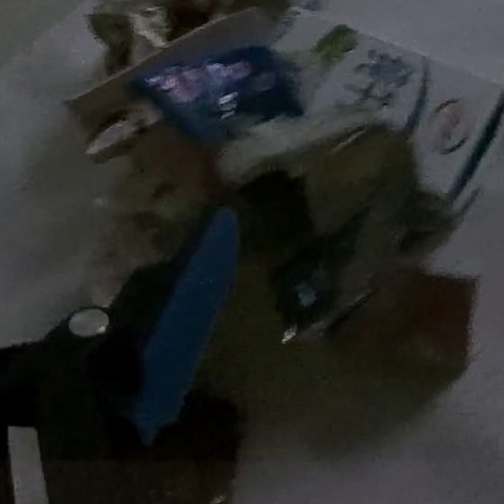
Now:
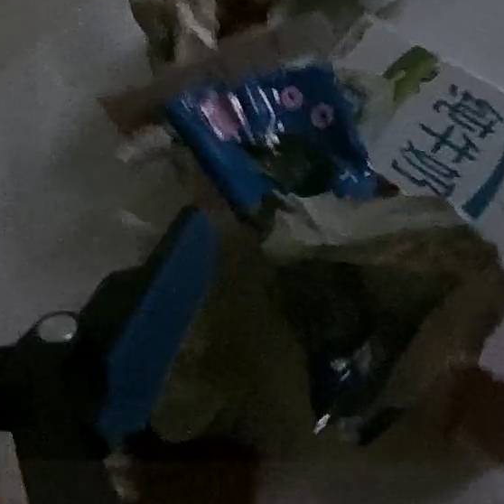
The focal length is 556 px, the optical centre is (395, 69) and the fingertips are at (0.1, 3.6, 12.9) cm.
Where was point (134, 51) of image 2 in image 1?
[93, 61]
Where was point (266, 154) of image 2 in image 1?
[222, 113]
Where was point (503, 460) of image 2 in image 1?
[458, 367]
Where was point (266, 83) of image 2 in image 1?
[217, 60]
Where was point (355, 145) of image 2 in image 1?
[295, 103]
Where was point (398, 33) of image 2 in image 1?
[323, 18]
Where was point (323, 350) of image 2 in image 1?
[288, 284]
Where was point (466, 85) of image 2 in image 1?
[382, 49]
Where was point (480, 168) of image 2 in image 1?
[400, 111]
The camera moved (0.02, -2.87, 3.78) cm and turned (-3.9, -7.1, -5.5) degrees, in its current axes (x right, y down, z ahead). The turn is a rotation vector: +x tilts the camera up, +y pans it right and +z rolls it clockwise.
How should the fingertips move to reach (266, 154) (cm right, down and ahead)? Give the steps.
Same point in image 1: (222, 113)
Lens distortion: small
With the camera's turn undone = (222, 113) rotated by (3.9, 7.1, 5.5) degrees = (294, 61)
Disparity in y = 61 − 154 = -93 px
Pixels from centre = 61 − 69 = -8 px
Depth = (focal length × move down − pixels from centre × move ahead) / disparity = (556 × (-2.87) − (-8) × 3.78) / (-93) = (-1595.72 − (-30.24)) / (-93) = -1565.48 / (-93) = 16.8 cm
Right of the camera = (x − centre x) × depth / focal length = (266 − 395) × 16.8 / 556 = -3.9 cm
Down from the camera = (y − centre y) × depth / focal length = (154 − 69) × 16.8 / 556 = 2.6 cm
From the fingertips = (right, down, depth) − fingertips = (-3.9, 2.6, 16.8) − (0.1, 3.6, 12.9) = (-4.0, -1.0, 3.9) cm
Between the fingers? no
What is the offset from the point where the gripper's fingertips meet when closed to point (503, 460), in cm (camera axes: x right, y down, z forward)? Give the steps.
Same point in image 1: (458, 367)
Lens distortion: too large to triangulate
Estimated depth ≈ 13.3 cm
Right of the camera ≈ 3.2 cm
Down from the camera ≈ 11.7 cm
From the fingertips = (right, down, depth) − fingertips = (3.2, 11.7, 13.3) − (0.1, 3.6, 12.9) = (3.1, 8.1, 0.4) cm
Between the fingers? no
